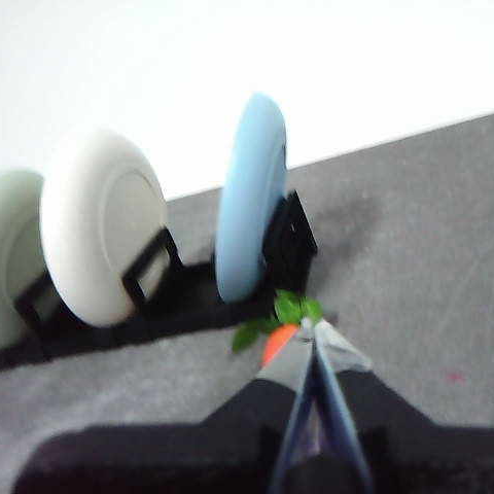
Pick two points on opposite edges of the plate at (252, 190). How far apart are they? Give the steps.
Physical span ≈ 17.9 cm
Edges: (226, 302), (274, 103)
Apparent span = √((274 − 226)² + (302 − 103)²) = 205 px
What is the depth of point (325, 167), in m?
0.760
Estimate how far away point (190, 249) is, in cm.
64.3
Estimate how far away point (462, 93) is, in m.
0.711
